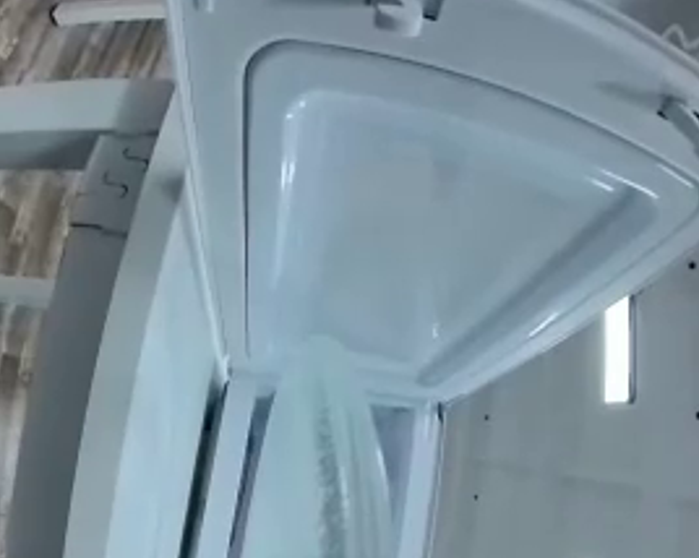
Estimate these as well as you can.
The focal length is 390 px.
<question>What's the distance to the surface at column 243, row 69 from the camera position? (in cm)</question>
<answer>It's about 13.4 cm away.</answer>
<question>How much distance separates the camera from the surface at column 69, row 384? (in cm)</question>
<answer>Around 16.5 cm.</answer>
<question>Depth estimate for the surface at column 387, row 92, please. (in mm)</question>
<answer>I'd estimate 143 mm.</answer>
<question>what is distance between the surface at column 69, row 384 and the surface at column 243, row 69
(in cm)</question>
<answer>It's about 17.0 cm.</answer>
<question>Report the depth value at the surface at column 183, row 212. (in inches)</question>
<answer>Somewhere near 8.3 in.</answer>
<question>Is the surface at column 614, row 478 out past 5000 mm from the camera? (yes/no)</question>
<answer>No.</answer>
